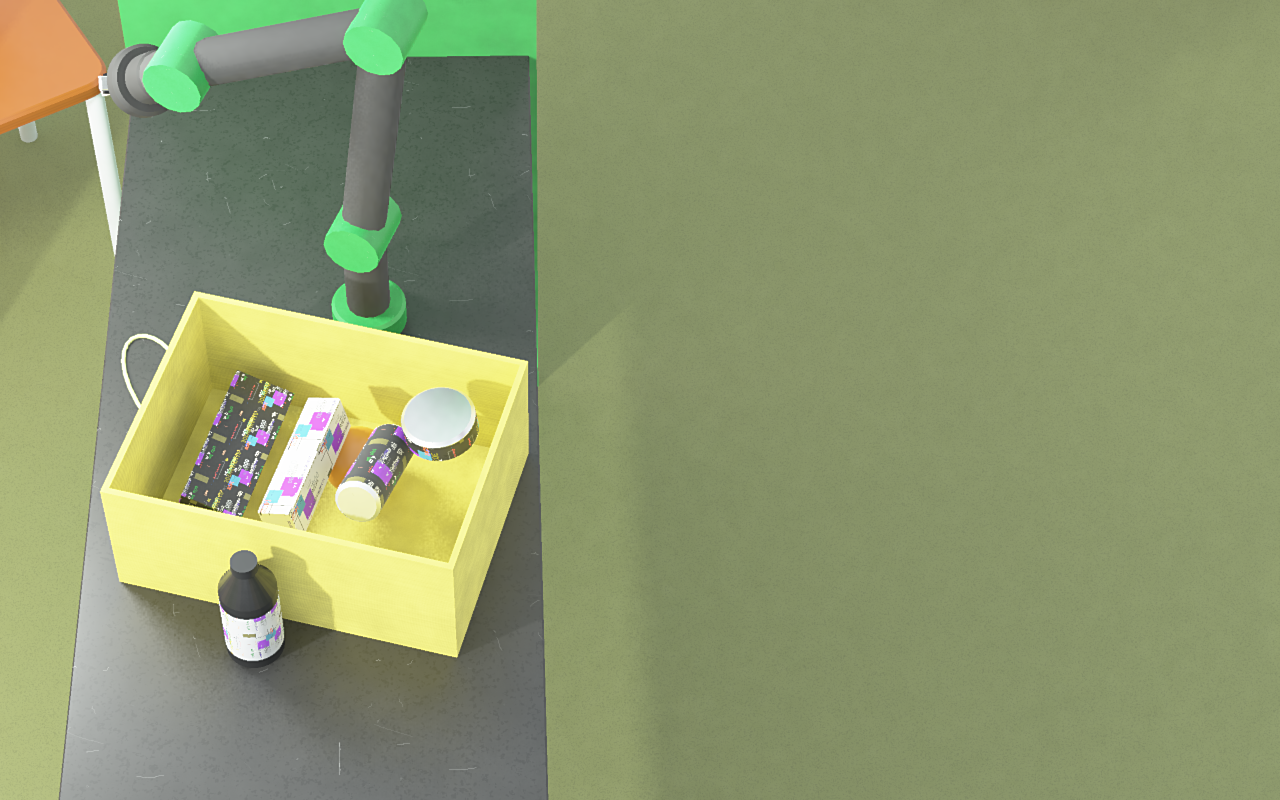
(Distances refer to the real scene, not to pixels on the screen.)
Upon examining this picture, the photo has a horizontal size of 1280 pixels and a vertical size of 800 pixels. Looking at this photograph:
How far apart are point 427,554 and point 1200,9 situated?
2230 millimetres

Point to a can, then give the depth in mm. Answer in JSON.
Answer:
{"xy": [374, 474], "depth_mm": 2999}

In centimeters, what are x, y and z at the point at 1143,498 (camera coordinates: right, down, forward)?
(75.9, 14.9, 408.2)

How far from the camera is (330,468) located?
3079 millimetres

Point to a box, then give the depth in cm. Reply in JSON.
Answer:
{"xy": [237, 446], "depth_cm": 310.5}

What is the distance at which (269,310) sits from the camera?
312.0 centimetres

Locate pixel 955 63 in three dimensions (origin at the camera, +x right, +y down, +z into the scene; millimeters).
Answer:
(543, -579, 4660)

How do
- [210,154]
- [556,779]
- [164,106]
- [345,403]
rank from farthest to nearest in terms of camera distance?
[556,779] → [210,154] → [345,403] → [164,106]

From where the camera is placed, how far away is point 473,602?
306.1 centimetres

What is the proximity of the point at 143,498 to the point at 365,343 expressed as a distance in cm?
33.1

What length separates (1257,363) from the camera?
4255mm

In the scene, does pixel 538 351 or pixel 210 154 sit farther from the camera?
pixel 538 351

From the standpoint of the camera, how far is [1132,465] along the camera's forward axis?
4.121 metres

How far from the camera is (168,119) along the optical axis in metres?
3.545

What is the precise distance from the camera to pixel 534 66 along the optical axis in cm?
365.4

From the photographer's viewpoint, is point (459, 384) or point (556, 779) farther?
point (556, 779)

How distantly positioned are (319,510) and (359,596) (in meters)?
0.198

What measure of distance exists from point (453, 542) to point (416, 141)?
0.649m

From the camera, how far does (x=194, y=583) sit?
304.8cm
